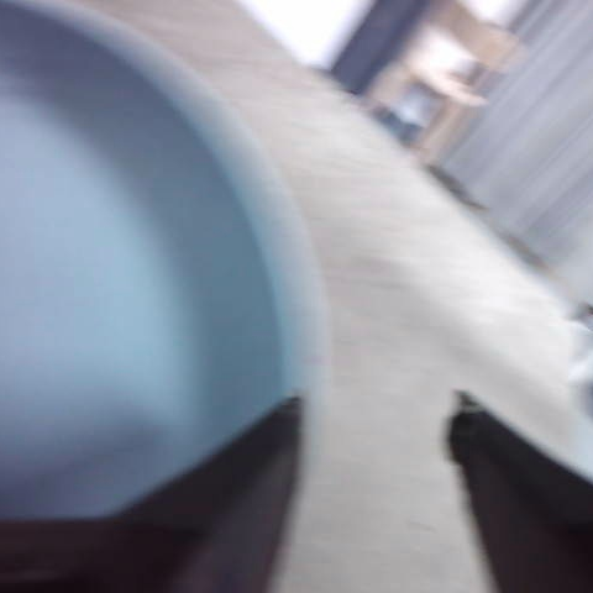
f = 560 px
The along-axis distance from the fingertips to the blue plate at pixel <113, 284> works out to 7.8 centimeters.
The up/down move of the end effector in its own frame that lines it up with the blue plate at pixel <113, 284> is 0.7 centimeters up.
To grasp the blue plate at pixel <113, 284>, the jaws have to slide left.
